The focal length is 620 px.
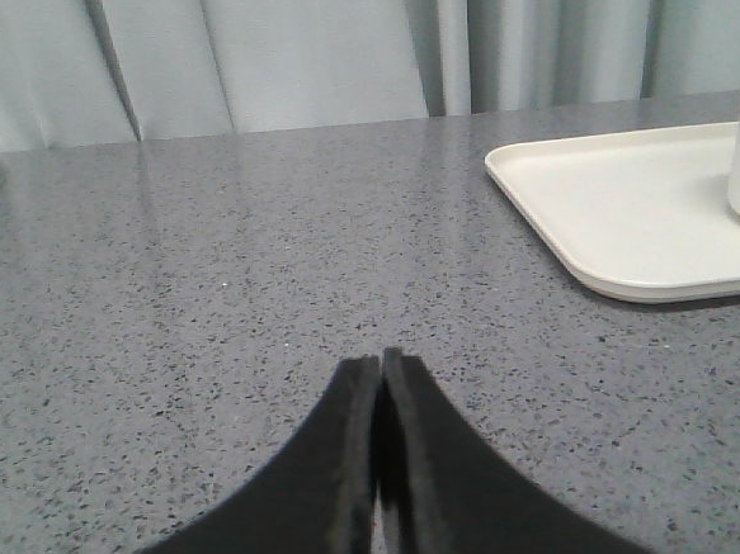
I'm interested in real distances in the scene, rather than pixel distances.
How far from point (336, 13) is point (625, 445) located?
0.462 m

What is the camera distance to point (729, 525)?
17.4 centimetres

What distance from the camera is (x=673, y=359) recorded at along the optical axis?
24.0 centimetres

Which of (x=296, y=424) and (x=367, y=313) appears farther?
(x=367, y=313)

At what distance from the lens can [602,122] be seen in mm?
540

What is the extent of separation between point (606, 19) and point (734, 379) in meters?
0.463

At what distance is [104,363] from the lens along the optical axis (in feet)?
0.878

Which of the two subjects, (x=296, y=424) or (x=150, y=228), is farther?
(x=150, y=228)

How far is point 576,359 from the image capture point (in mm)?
244

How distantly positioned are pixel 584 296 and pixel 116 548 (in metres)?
0.210

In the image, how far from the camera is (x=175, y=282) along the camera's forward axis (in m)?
0.328

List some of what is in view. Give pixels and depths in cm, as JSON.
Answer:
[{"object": "counter", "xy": [226, 297], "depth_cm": 31.0}]

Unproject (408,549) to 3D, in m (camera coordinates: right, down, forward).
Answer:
(0.005, 0.032, 0.075)

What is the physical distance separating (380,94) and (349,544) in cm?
56.0

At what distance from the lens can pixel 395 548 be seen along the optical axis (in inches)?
3.51

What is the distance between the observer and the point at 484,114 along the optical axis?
59.5 cm

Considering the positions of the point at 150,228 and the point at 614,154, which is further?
the point at 614,154

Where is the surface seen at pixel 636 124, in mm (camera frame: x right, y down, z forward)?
(226, -129, 524)
